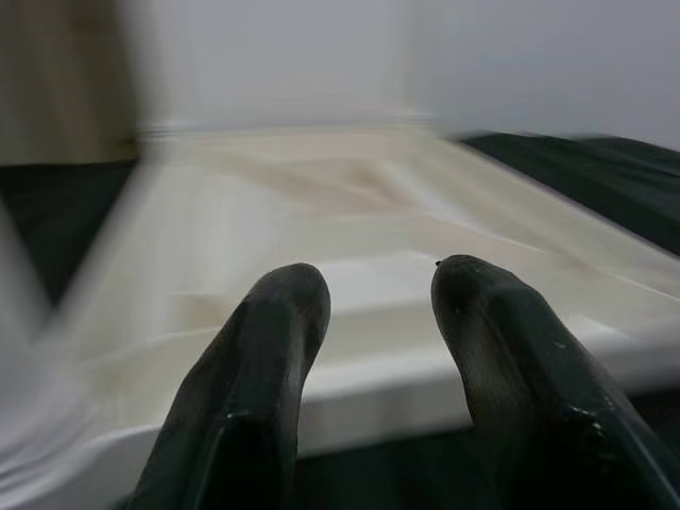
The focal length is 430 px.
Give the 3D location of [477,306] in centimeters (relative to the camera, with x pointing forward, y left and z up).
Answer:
(7.8, -2.4, -1.0)

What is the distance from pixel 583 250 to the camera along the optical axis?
10.95 inches

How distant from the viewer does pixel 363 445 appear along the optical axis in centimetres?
18.1

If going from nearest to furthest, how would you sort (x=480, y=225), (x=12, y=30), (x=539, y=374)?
(x=539, y=374) → (x=480, y=225) → (x=12, y=30)

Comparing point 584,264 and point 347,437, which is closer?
point 347,437

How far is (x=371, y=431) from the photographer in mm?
187

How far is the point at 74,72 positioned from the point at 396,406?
93.3cm

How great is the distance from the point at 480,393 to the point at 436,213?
0.995ft

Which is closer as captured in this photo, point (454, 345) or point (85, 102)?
point (454, 345)

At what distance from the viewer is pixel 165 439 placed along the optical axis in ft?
0.20

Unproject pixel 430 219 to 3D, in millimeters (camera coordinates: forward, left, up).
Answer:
(354, -71, 27)

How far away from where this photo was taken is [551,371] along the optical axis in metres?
0.06

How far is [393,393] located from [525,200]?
0.25m

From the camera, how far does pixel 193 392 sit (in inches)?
2.49

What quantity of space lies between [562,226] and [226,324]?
0.987ft

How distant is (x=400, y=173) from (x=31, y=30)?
79.3 cm

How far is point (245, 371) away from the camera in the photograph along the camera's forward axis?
6.3 cm

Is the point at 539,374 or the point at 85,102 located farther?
the point at 85,102

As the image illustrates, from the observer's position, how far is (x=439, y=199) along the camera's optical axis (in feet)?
1.32

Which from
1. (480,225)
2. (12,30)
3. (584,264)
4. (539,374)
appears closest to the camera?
(539,374)

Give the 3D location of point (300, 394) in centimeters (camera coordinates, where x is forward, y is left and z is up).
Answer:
(7.5, 0.8, -2.5)

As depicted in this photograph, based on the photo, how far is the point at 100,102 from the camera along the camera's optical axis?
2.768ft

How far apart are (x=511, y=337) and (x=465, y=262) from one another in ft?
0.09
